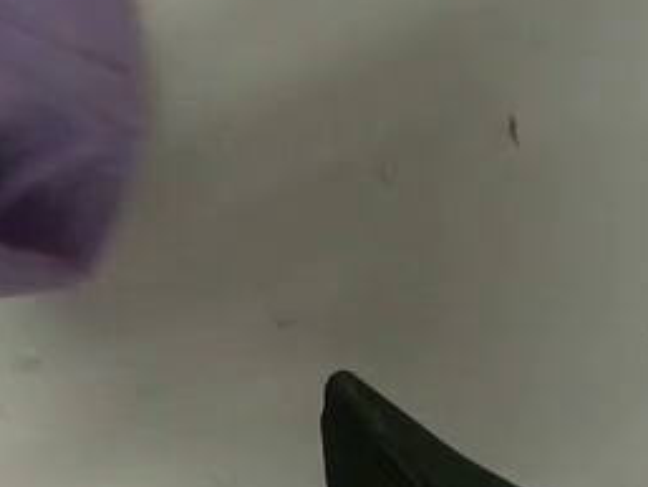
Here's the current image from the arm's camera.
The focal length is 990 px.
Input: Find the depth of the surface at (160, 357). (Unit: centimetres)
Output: Looks like 19 cm.
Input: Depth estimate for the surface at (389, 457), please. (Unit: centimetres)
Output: I'd say 11 cm.
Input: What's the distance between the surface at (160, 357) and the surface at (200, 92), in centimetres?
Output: Around 5 cm, point to point.
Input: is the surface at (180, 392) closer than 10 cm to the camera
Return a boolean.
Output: False
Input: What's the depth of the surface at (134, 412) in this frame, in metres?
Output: It's about 0.19 m away.
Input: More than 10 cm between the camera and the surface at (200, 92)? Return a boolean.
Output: True
